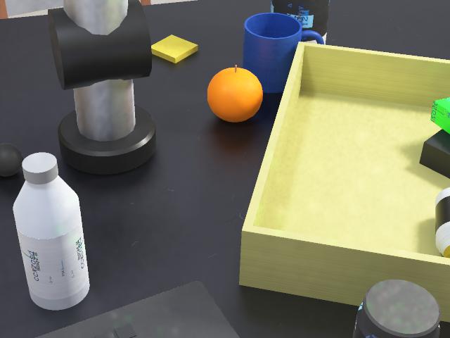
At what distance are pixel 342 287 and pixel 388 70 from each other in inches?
15.47

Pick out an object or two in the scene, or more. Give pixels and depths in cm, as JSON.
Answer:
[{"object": "bottle", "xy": [50, 235], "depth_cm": 66.3}, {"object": "tile", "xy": [174, 48], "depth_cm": 113.2}]

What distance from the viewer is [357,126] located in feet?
3.232

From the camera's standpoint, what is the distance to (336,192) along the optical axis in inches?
34.35

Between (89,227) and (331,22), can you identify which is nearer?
(89,227)

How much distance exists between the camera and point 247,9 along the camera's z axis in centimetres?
126.9

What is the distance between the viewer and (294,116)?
39.39 inches

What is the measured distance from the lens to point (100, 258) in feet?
2.560

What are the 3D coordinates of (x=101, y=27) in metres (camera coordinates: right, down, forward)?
(-0.134, -0.153, 0.799)

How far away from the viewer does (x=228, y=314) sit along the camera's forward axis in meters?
0.723

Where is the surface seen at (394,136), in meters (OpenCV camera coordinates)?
(0.224, -0.043, 0.969)

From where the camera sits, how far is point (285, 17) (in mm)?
1061

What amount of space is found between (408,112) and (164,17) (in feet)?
1.486

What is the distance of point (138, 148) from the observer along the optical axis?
34.93 inches

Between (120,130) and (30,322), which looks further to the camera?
(120,130)

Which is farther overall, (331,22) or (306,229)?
(331,22)

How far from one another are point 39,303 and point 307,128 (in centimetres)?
43.1

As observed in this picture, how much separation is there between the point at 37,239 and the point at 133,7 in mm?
300
